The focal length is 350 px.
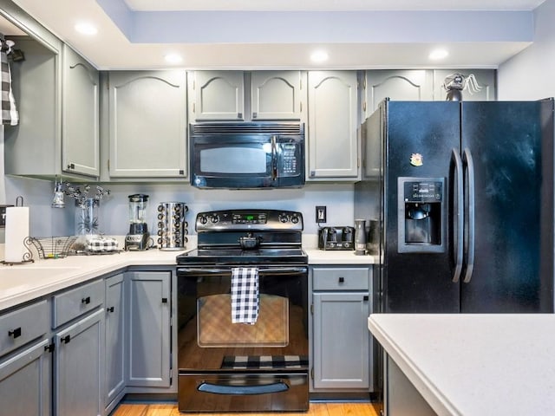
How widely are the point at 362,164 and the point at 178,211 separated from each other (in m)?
1.33

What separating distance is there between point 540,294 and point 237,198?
78.4 inches

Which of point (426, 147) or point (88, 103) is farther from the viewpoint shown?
point (88, 103)

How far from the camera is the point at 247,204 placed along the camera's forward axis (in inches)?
106

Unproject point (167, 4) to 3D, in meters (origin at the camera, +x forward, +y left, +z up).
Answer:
(2.05, 0.64, 1.19)

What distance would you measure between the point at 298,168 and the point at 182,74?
1.04 m

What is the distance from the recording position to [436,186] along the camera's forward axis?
1897 millimetres

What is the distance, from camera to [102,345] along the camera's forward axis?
1.84m

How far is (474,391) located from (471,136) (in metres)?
1.70

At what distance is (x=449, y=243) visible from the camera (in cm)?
189

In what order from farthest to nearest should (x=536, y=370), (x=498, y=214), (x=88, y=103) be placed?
(x=88, y=103), (x=498, y=214), (x=536, y=370)

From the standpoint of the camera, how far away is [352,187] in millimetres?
2705

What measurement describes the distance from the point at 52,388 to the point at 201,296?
0.83m

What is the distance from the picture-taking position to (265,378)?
2074 millimetres

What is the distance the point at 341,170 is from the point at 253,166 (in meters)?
0.61

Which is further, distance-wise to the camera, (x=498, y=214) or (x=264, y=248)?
(x=264, y=248)

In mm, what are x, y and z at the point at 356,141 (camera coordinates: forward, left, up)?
(2441, -553, 462)

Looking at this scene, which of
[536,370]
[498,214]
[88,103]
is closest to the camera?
[536,370]

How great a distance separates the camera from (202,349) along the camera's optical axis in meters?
2.07

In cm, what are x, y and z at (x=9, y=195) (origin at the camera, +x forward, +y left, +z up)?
(198, 152, 7)

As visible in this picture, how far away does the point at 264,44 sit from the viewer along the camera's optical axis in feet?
7.00

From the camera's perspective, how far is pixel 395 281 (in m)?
1.93

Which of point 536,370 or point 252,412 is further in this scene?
point 252,412
